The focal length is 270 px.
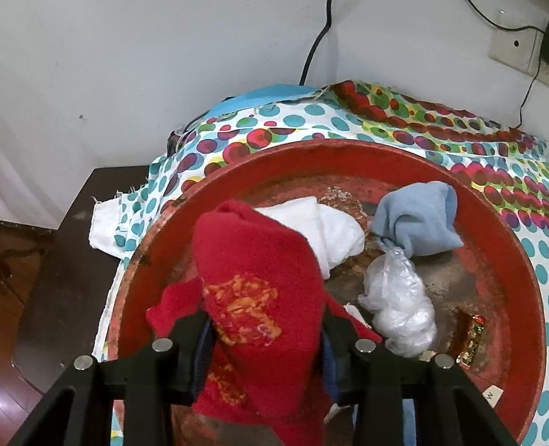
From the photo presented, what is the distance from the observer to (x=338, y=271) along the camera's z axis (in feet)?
0.672

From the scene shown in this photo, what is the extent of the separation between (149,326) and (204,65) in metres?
0.359

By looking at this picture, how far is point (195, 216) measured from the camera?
0.215m

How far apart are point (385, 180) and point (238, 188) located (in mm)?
143

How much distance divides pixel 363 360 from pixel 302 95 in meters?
0.302

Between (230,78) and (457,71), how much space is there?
1.146 feet

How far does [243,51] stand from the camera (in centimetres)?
32.6

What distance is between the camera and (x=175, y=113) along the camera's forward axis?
0.425 metres

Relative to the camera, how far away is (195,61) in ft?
1.124

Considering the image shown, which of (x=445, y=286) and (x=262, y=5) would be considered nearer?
(x=445, y=286)

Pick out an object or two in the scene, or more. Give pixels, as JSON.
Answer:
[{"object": "red sock", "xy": [257, 295]}, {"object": "red basin", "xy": [499, 252]}]

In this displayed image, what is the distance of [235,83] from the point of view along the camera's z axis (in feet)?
1.212

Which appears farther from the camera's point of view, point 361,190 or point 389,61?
point 389,61

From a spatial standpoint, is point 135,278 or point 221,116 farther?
point 221,116

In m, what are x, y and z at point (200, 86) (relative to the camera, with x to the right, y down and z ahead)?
(-0.115, -0.216, 0.378)

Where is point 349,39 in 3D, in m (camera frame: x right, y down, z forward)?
(0.104, -0.246, 0.294)

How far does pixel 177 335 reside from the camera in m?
0.082

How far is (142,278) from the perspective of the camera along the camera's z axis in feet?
0.569
